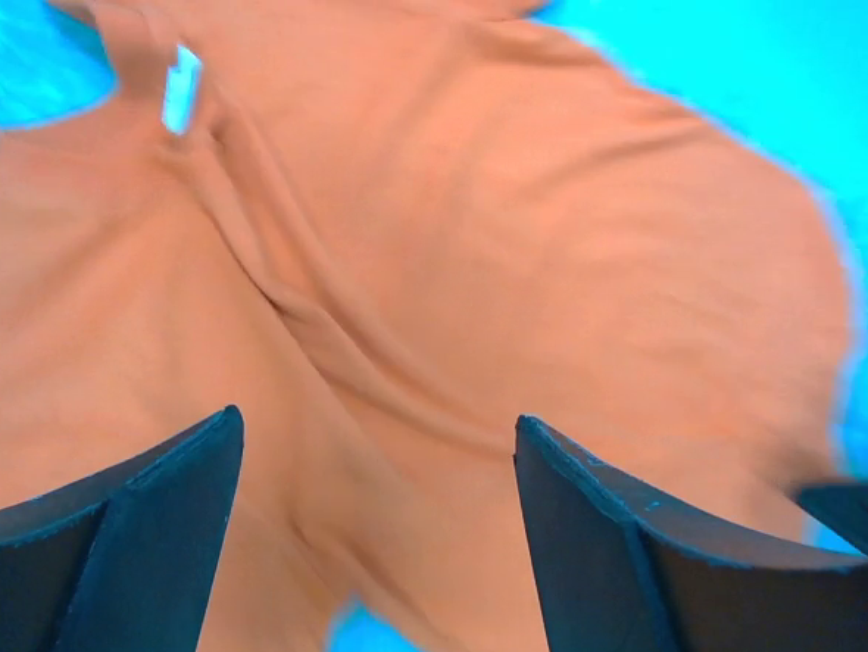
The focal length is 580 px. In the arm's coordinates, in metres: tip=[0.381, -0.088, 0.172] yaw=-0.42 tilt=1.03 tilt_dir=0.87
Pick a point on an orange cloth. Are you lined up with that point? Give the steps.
Orange cloth: pixel (422, 228)
Where the gripper would land if it went straight down: (260, 414)
Error right in the picture ≈ 0.088 m
Error up in the picture ≈ 0.107 m
Picture right, in the arm's axes = (cos(yaw), sin(yaw)) = (cos(-0.42), sin(-0.42)) = (0.913, -0.408)
Picture up, in the arm's axes = (-sin(yaw), cos(yaw)) = (0.408, 0.913)
Move = error right * picture right + error up * picture up = 0.088 * (0.913, -0.408) + 0.107 * (0.408, 0.913) = (0.124, 0.062) m
Goal = tip + move = (0.381, -0.088) + (0.124, 0.062) = (0.505, -0.026) m
Distance to move = sqrt(0.124^2 + 0.062^2) = 0.139 m
Lined up (within 0.02 m)? 0.139 >= 0.02, so no
